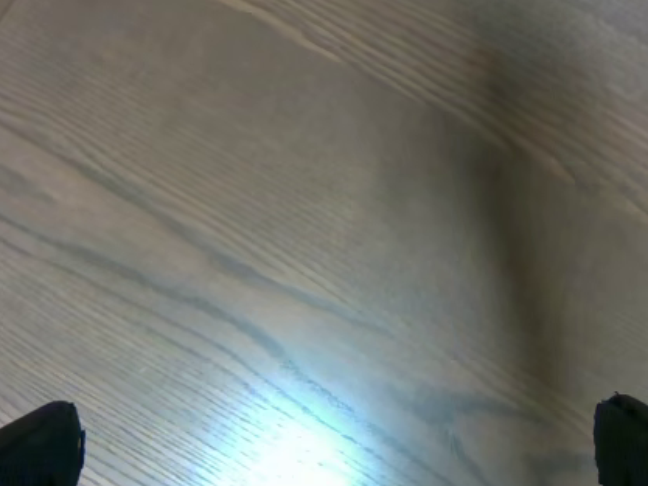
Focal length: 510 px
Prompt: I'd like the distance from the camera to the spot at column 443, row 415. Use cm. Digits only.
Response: 39.5

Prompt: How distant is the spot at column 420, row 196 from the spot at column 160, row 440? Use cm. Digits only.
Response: 28.8

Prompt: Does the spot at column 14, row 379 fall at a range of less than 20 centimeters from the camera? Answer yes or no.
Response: no

